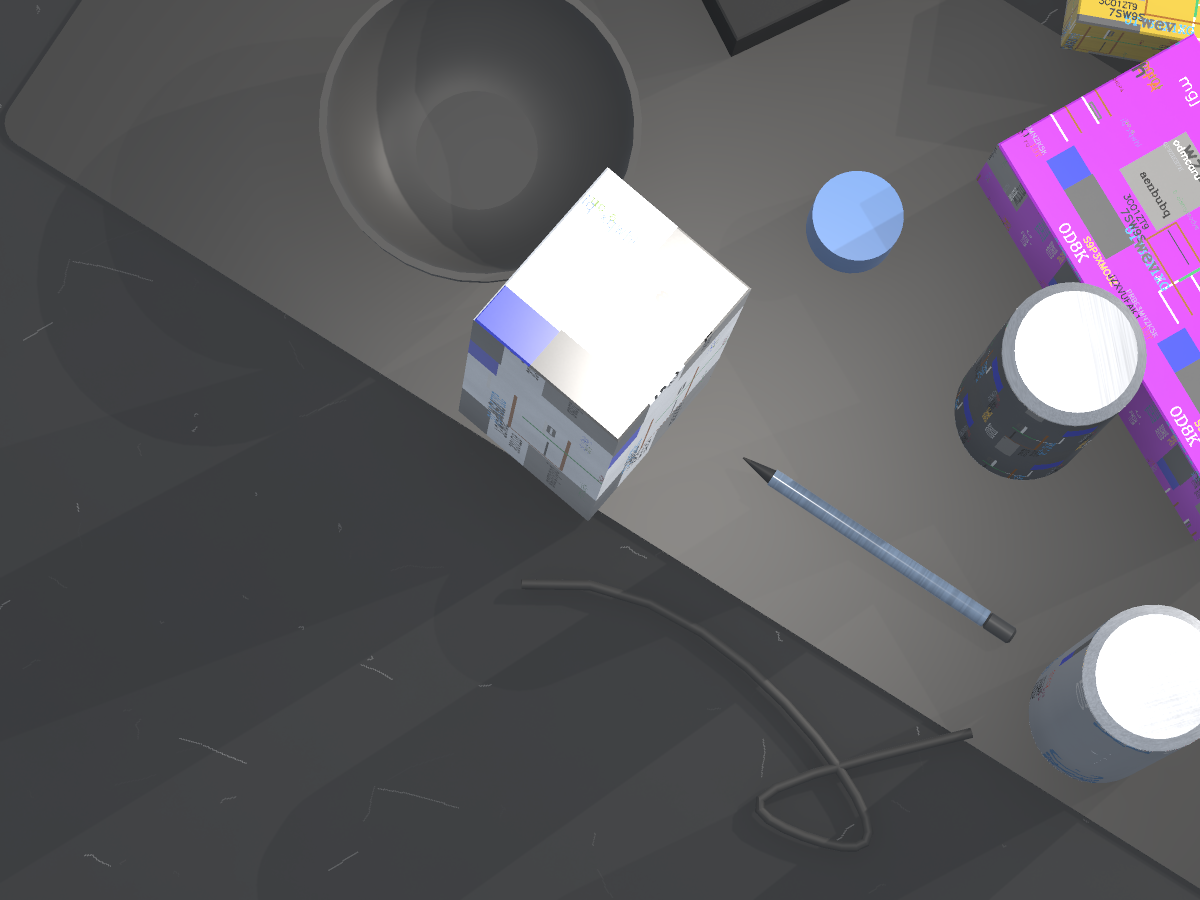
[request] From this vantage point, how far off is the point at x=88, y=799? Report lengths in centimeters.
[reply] That's 171 cm.
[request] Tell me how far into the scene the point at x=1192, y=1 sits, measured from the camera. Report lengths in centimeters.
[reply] The camera is 174 cm from the point at x=1192, y=1.
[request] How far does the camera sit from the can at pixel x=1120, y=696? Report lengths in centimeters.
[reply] 160 cm from the camera.
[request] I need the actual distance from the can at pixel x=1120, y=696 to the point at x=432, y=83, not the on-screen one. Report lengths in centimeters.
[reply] Close to 38 cm.
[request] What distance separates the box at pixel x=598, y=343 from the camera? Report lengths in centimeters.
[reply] Roughly 156 cm from the viewpoint.
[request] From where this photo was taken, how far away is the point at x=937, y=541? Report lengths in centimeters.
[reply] Its depth is about 174 cm.
